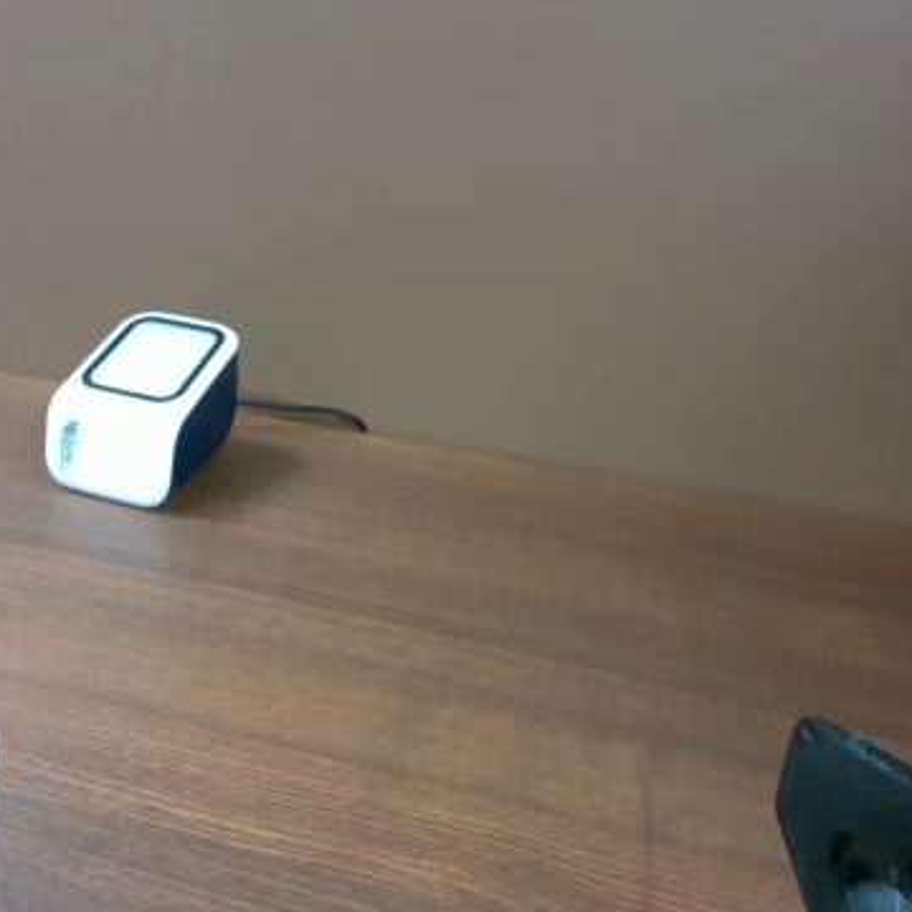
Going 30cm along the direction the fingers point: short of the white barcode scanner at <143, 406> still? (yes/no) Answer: yes
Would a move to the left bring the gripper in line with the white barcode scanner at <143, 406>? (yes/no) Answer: yes
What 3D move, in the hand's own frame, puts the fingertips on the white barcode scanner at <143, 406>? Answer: 14.9cm to the left, 10.9cm down, 39.0cm forward
